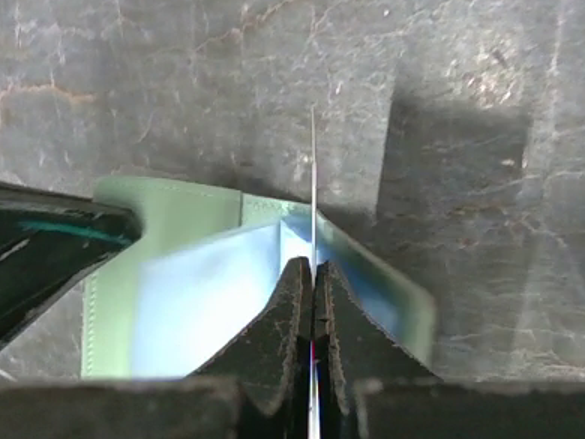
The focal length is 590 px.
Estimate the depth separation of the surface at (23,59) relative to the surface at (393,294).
3.7 inches
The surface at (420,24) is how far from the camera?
6.8 inches
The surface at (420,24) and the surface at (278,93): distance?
2.3 inches
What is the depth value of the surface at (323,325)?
4.0 inches
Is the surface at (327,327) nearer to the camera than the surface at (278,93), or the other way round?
the surface at (327,327)
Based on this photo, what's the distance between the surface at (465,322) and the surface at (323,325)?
3.9 inches
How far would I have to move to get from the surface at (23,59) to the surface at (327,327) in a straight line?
9.9 inches
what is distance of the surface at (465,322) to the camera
7.3 inches
